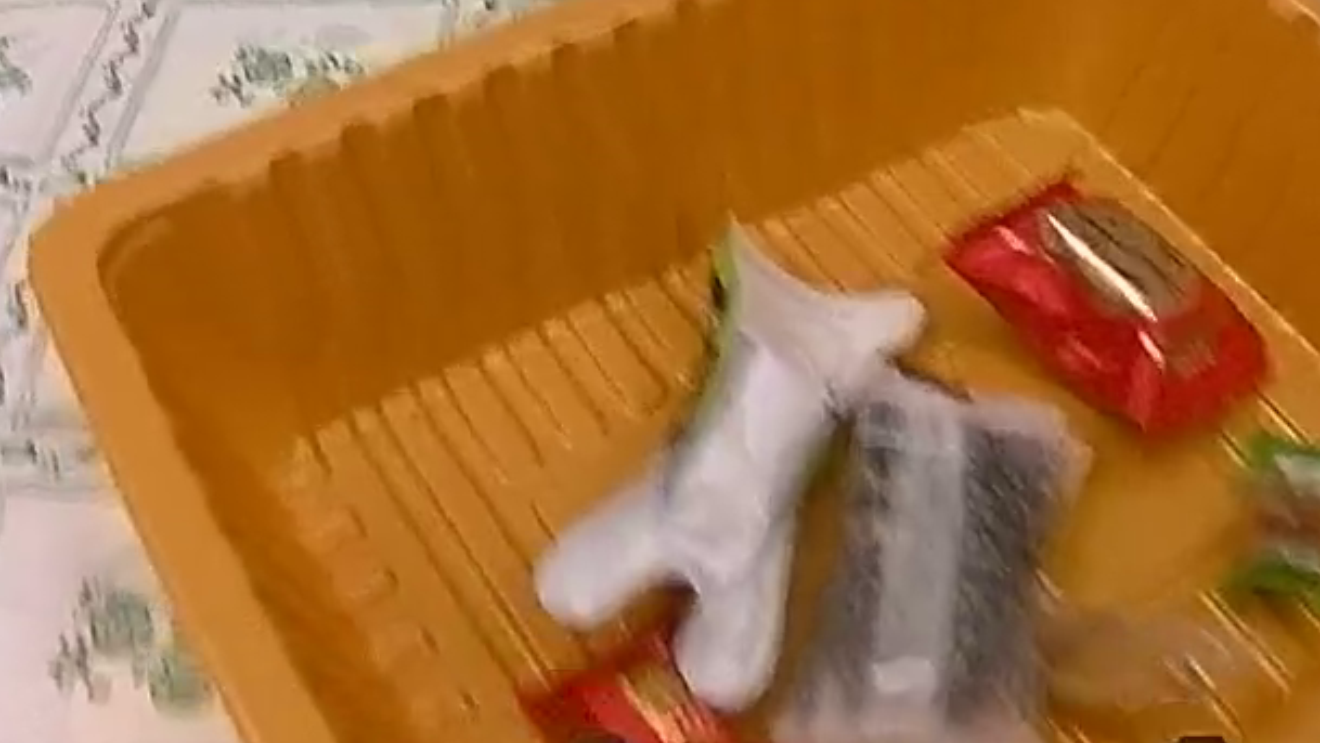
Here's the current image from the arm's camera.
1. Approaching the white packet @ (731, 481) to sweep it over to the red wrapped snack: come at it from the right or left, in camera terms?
left
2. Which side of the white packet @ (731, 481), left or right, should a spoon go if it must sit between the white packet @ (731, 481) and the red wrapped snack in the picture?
right
